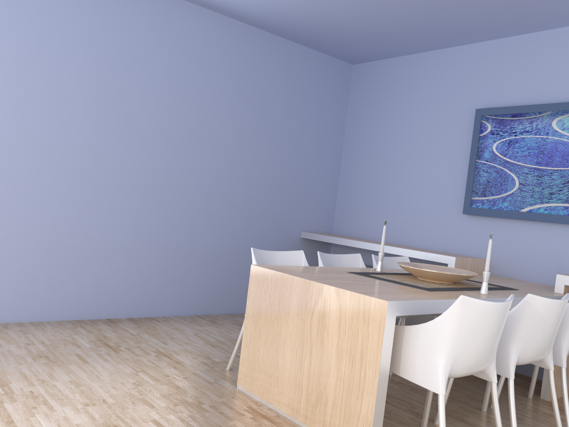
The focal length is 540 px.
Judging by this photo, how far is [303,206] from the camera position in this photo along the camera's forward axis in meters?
5.56

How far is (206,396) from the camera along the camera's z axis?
2.88m

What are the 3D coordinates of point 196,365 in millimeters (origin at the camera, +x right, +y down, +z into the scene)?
(-561, 968, 3390)

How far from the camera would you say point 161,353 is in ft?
11.7

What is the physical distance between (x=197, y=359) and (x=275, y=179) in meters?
2.25

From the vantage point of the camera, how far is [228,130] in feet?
16.1

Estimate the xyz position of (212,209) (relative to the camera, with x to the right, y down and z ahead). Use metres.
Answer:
(-0.66, -0.04, 4.86)

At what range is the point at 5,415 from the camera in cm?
236

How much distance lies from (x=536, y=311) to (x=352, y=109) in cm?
360

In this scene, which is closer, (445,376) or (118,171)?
(445,376)

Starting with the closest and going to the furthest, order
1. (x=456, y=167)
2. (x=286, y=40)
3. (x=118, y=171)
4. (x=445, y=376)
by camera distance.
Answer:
1. (x=445, y=376)
2. (x=118, y=171)
3. (x=456, y=167)
4. (x=286, y=40)

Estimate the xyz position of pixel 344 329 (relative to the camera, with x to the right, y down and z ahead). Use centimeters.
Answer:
(28, 54, 247)

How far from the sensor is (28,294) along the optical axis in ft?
12.9

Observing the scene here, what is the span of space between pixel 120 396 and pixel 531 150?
11.3 feet

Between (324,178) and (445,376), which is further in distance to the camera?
(324,178)

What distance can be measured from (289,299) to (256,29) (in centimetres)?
311

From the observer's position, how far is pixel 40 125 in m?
3.88

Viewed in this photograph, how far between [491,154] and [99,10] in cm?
332

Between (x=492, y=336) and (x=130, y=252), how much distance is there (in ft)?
9.86

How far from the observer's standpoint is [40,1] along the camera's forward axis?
3.81 metres

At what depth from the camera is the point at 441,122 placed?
4.92 metres

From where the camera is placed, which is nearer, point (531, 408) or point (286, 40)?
point (531, 408)

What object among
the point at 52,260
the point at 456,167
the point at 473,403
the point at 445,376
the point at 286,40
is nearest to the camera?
the point at 445,376
